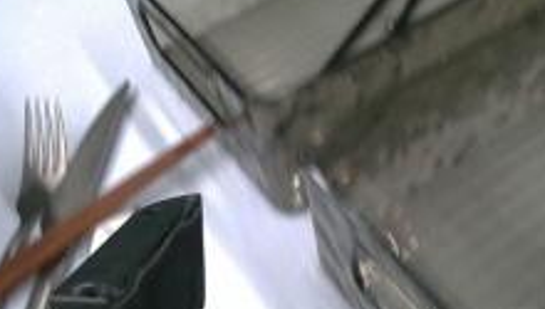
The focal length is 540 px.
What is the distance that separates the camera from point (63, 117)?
1.058ft

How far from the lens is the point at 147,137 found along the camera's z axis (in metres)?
0.303

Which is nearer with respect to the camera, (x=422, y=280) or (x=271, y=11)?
(x=422, y=280)

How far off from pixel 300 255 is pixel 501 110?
11.9 centimetres

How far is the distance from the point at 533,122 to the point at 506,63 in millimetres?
61

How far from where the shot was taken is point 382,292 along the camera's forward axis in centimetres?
17.5

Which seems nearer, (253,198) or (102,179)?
(253,198)

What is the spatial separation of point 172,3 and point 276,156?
154 mm

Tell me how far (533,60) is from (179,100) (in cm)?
19.0

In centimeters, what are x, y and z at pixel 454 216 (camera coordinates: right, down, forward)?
(8.4, 2.8, 24.0)

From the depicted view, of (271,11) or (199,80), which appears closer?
(199,80)

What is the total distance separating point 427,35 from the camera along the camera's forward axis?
0.220m

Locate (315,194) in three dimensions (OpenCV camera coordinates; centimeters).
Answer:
(1.5, 1.3, 18.1)

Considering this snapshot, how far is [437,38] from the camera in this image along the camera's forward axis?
0.224 meters

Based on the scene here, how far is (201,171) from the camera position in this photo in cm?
28.2

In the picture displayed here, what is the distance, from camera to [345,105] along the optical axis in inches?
8.48

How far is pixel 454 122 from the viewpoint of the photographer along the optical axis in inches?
9.26
